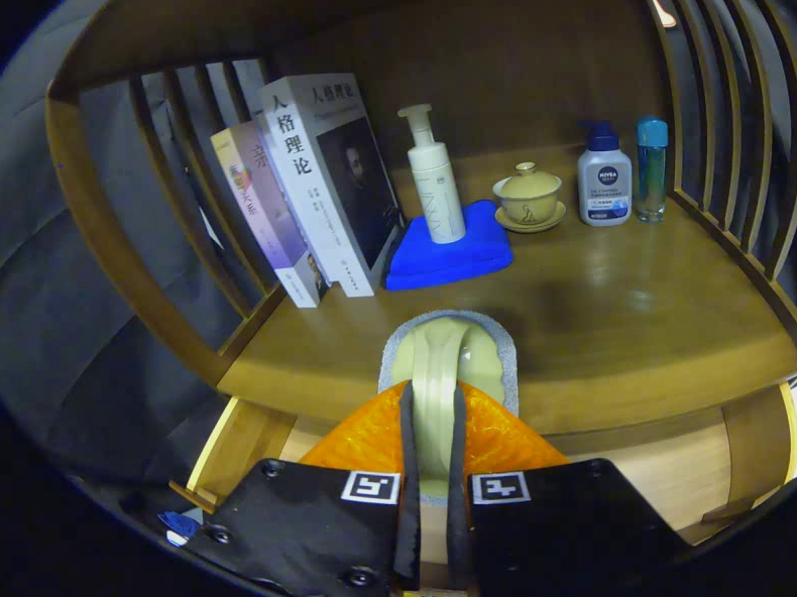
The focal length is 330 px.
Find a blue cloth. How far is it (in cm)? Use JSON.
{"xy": [429, 264], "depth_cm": 34.0}
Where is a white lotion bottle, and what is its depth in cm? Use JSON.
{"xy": [429, 158], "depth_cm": 33.2}
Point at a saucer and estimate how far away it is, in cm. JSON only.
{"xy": [509, 224], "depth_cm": 38.2}
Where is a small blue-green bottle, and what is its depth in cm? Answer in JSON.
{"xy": [654, 131], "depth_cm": 27.0}
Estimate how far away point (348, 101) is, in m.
0.338
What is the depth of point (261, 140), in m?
0.278
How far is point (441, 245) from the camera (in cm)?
37.3
